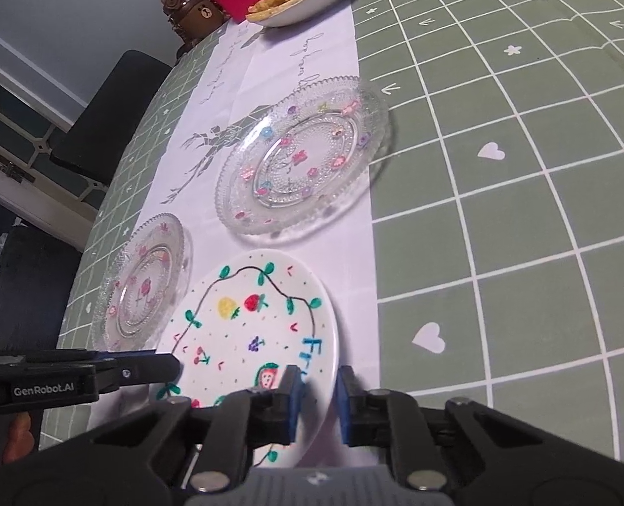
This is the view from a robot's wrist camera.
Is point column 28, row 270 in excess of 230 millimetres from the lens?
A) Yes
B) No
A
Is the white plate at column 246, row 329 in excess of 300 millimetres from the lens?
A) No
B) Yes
A
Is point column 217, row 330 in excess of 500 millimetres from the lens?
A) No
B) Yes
A
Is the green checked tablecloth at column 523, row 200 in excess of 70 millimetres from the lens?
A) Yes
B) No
A
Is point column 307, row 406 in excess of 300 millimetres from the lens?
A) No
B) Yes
A
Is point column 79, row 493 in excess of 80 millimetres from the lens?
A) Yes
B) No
B
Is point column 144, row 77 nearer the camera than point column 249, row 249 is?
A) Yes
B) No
B
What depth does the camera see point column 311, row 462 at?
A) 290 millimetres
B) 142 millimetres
B
